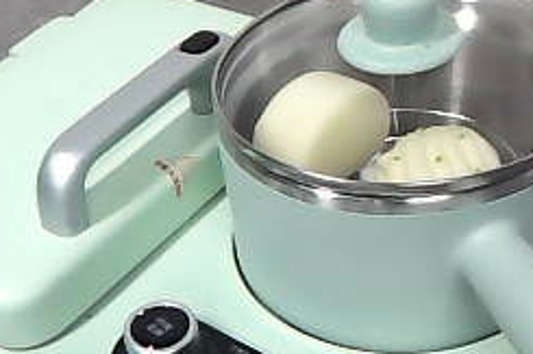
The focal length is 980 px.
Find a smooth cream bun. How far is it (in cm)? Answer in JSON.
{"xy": [320, 120], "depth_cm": 43.4}
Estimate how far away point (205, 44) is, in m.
0.484
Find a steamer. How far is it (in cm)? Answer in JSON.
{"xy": [407, 190], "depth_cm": 35.8}
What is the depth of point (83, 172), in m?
0.448
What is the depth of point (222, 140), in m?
0.408
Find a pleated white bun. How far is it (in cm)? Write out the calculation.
Location: (436, 153)
Opposite edges: (374, 161), (495, 147)
Size in pixels = √((495 − 374)² + (161 − 147)²) = 122 px
Real size ≈ 4.8 cm
Distance = focal length × real size ÷ size in pixels = 980 × 4.8 ÷ 122 = 38.6 cm
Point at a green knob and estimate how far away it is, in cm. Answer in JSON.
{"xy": [399, 11], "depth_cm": 37.4}
